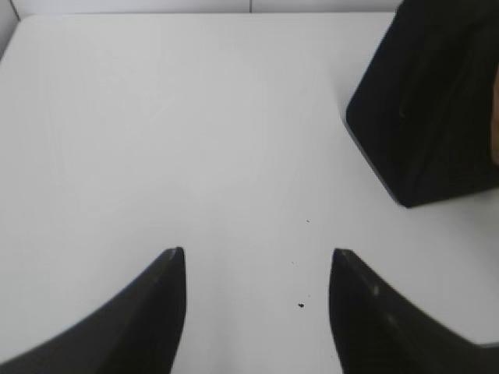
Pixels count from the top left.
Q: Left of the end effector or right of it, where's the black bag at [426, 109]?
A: Right
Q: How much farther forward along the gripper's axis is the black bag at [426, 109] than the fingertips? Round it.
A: Approximately 27 cm
